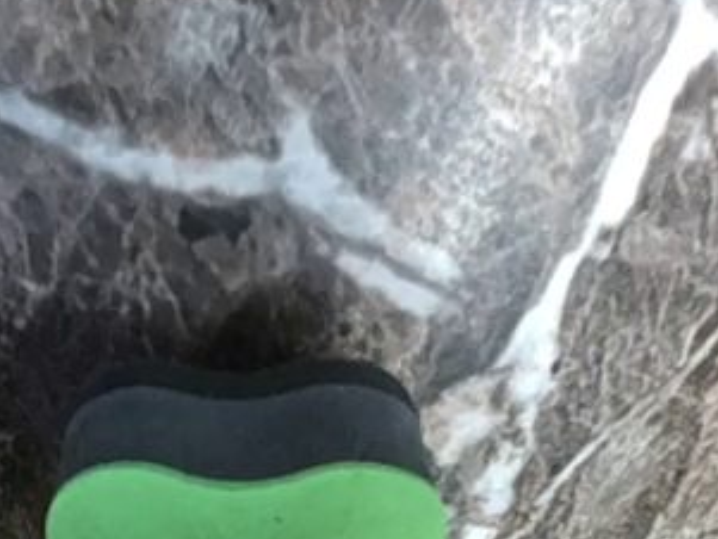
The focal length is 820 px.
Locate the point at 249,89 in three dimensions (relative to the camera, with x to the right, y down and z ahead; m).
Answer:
(-0.012, -0.021, 0.092)

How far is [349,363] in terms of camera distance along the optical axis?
3.55 inches

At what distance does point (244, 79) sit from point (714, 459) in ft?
0.312

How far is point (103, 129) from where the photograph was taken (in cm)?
9.1

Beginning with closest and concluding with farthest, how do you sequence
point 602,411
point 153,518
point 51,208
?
1. point 153,518
2. point 51,208
3. point 602,411

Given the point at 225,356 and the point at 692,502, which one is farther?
the point at 692,502

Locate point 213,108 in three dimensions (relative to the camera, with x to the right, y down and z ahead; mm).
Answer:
(-17, -19, 92)

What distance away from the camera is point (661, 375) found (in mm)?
116

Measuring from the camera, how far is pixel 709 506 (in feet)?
0.421

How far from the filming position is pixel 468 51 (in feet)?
0.310

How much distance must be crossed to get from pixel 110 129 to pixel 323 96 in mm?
25

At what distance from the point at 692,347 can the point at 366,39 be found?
0.217 feet

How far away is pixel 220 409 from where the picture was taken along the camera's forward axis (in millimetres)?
81

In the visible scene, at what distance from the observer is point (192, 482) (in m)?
0.071

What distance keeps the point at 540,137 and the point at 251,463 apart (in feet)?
0.176

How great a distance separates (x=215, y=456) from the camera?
0.245 feet

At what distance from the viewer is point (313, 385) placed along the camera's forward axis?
85 mm

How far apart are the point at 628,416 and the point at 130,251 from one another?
75 mm

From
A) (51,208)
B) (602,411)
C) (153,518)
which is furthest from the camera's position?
(602,411)

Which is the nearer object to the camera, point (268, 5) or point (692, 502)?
point (268, 5)

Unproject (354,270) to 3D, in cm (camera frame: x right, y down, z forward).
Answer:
(-0.1, 0.0, 10.2)

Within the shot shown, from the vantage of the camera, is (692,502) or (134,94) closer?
(134,94)
